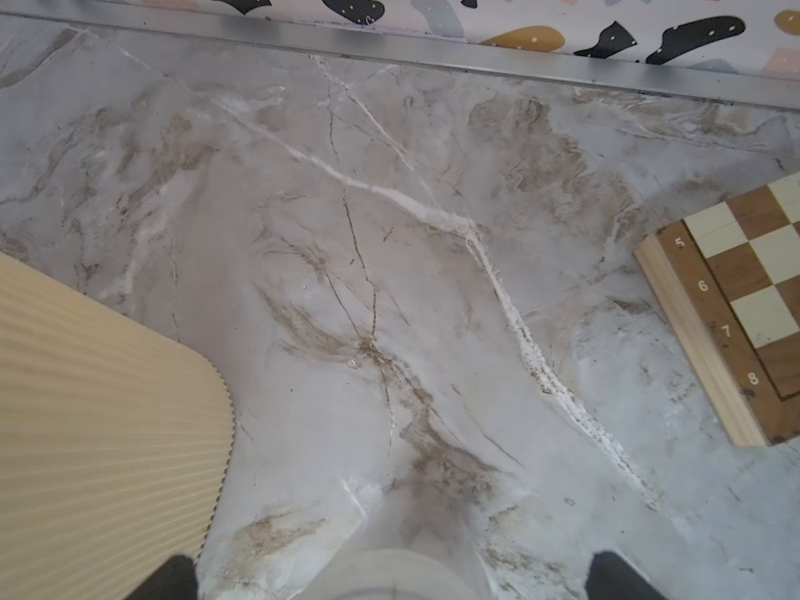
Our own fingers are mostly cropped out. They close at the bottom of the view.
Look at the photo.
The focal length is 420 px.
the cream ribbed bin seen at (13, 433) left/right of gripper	Left
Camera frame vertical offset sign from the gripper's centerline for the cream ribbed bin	Up
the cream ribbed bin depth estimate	0.118m
